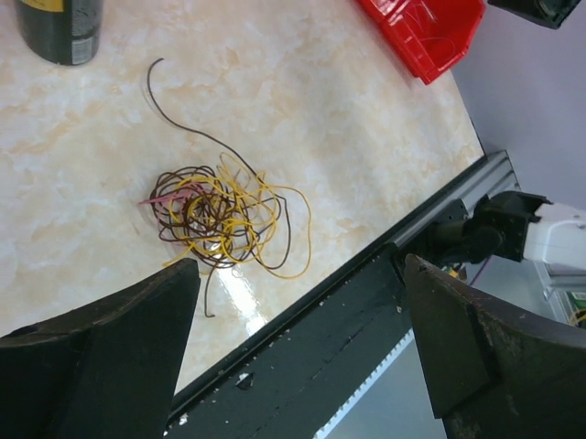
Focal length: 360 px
The can lies roughly ten inches from the fingertips.
